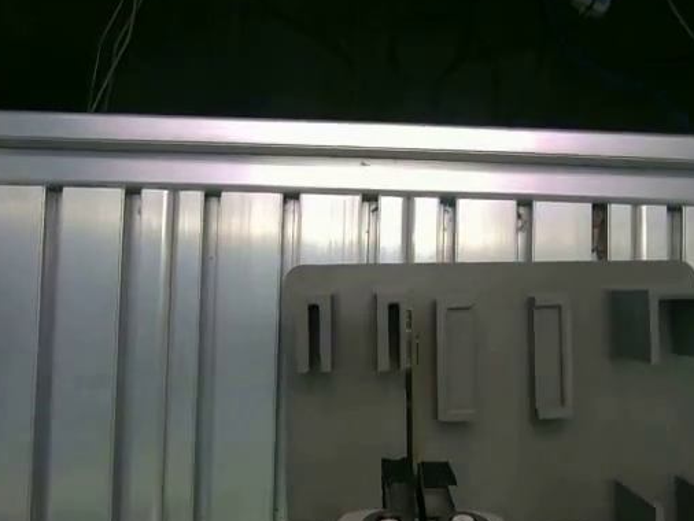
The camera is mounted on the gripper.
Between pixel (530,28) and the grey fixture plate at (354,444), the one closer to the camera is the grey fixture plate at (354,444).
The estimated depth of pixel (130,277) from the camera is 0.280 m.
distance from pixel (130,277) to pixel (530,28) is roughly 1.098 m
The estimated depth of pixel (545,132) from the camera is 0.277 m.
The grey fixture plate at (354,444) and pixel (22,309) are 0.178 m apart.
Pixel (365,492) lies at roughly 0.261 m from the camera.
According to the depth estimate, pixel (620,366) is 0.261 m from the camera.
